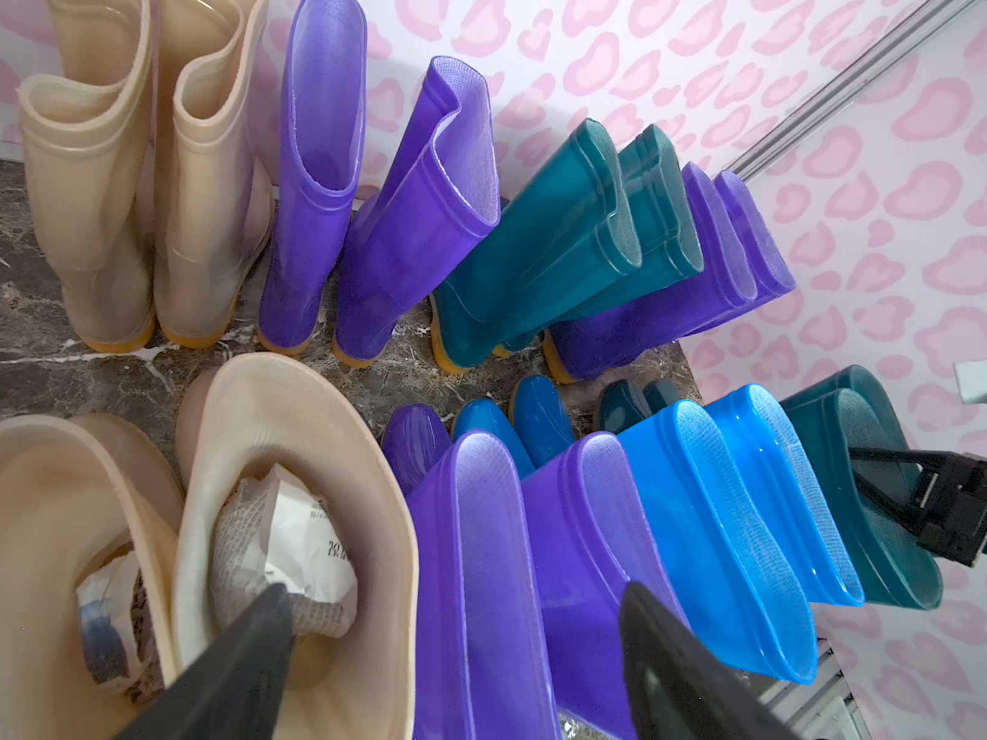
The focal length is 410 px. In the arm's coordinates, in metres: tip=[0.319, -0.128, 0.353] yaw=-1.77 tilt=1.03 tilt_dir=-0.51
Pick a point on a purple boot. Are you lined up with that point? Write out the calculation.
Purple boot: pixel (329, 32)
Spot straight below the gripper: (367, 603)
Error right in the image ≈ -0.057 m
Error up in the image ≈ 0.303 m
Image right, in the arm's axes = (cos(yaw), sin(yaw)) = (cos(-1.77), sin(-1.77)) = (-0.198, -0.980)
Image up, in the arm's axes = (-sin(yaw), cos(yaw)) = (0.980, -0.198)
Move = error right × image right + error up × image up = -0.057 × (-0.198, -0.980) + 0.303 × (0.980, -0.198) = (0.308, -0.004) m
Goal = tip + move = (0.319, -0.128) + (0.308, -0.004) = (0.627, -0.132) m
Length of the move = √(0.308² + (-0.004)²) = 0.308 m
Lined up (within 0.02 m)? 0.308 ≥ 0.02, so no
